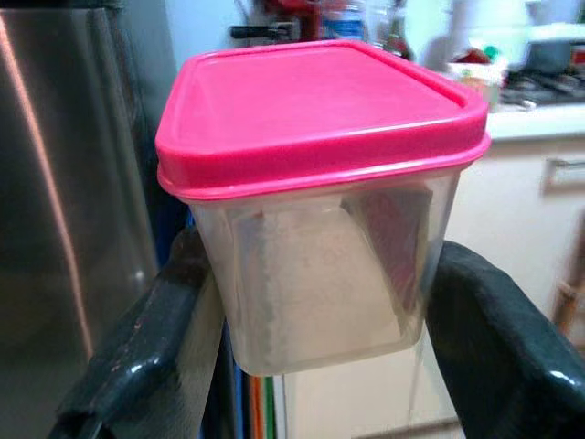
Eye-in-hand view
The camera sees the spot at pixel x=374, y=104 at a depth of 7 cm.
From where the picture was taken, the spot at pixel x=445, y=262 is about 9 cm away.
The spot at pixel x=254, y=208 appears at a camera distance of 7 cm.
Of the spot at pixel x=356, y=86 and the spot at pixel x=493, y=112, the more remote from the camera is the spot at pixel x=493, y=112.
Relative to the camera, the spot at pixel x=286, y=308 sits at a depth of 9 cm.
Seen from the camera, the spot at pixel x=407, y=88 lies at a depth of 8 cm.
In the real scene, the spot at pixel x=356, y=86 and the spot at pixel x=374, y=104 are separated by 2 cm, point to point.
